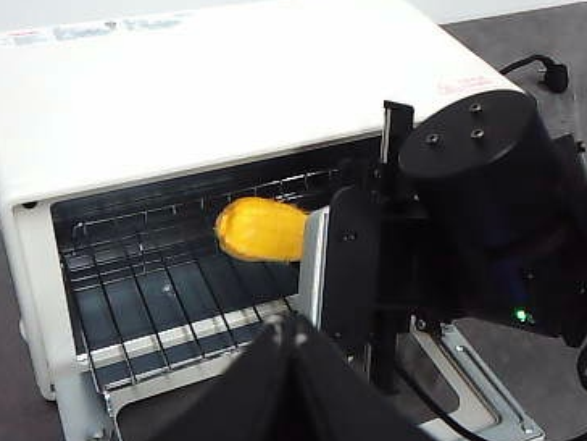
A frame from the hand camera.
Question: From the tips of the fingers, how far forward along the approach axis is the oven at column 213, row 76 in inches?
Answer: 16

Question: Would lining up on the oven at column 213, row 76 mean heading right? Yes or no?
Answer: no

